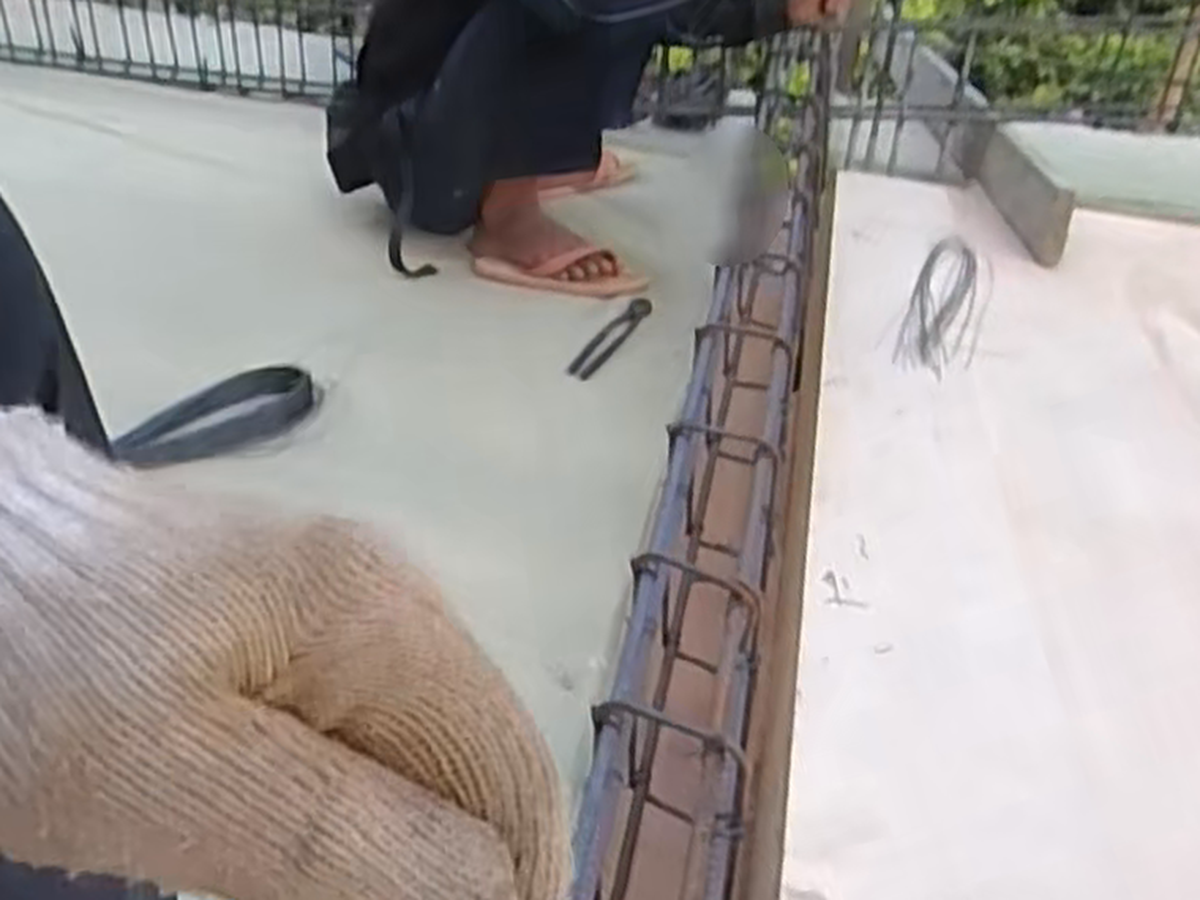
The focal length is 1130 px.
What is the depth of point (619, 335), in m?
1.428
